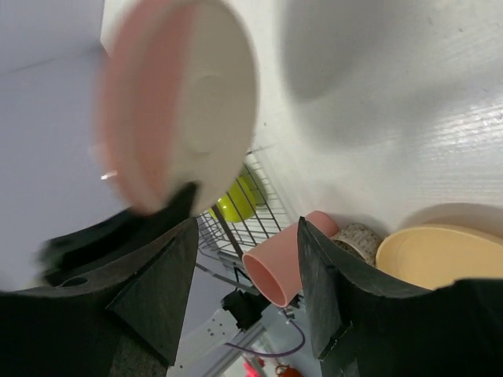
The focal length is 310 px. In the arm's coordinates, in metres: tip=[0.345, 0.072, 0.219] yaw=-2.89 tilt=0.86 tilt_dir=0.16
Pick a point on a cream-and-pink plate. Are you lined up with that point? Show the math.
Cream-and-pink plate: at (178, 96)
Going straight down, the gripper lands at: (447, 88)
Gap right in the image: about -0.136 m
Gap up in the image: about -0.004 m
Image right, in the arm's axes = (cos(yaw), sin(yaw)) = (cos(-2.89), sin(-2.89)) = (-0.969, -0.249)
Image up, in the arm's axes = (-sin(yaw), cos(yaw)) = (0.249, -0.969)
Move = gap right * image right + gap up * image up = -0.136 * (-0.969, -0.249) + (-0.004) * (0.249, -0.969) = (0.131, 0.038) m
Target = tip + move = (0.345, 0.072) + (0.131, 0.038) = (0.476, 0.110) m
Distance to move = sqrt(0.131^2 + 0.038^2) = 0.136 m
Lined up (within 0.02 m)? 0.136 >= 0.02, so no
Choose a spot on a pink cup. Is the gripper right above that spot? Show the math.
Pink cup: at (271, 263)
Going straight down, the gripper lands at: (447, 88)
Gap right in the image: about -0.070 m
Gap up in the image: about -0.224 m
Image right, in the arm's axes = (cos(yaw), sin(yaw)) = (cos(-2.89), sin(-2.89)) = (-0.969, -0.249)
Image up, in the arm's axes = (-sin(yaw), cos(yaw)) = (0.249, -0.969)
Move = gap right * image right + gap up * image up = -0.070 * (-0.969, -0.249) + (-0.224) * (0.249, -0.969) = (0.012, 0.234) m
Target = tip + move = (0.345, 0.072) + (0.012, 0.234) = (0.357, 0.306) m
Distance to move = sqrt(0.012^2 + 0.234^2) = 0.234 m
Lined up (within 0.02 m)? 0.234 >= 0.02, so no
